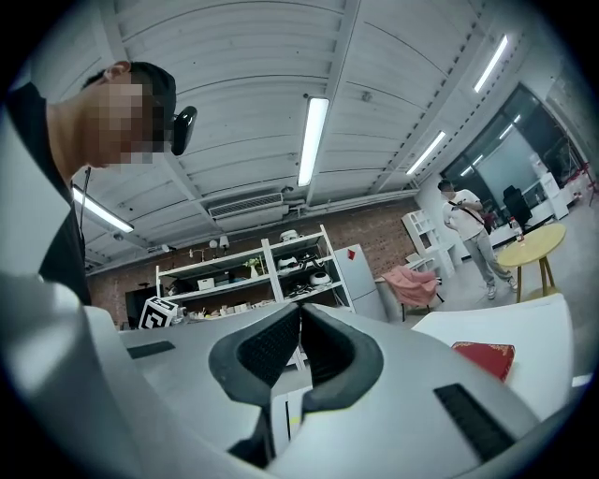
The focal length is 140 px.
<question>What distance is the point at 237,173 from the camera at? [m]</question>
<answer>1.967 metres</answer>
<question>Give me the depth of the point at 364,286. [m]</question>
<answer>2.152 metres</answer>
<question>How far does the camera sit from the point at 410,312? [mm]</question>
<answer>1939 millimetres</answer>
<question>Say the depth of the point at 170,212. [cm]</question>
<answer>207.9 centimetres</answer>
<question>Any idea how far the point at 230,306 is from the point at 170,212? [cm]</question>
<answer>208.0 centimetres</answer>
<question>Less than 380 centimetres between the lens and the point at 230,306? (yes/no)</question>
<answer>Yes</answer>
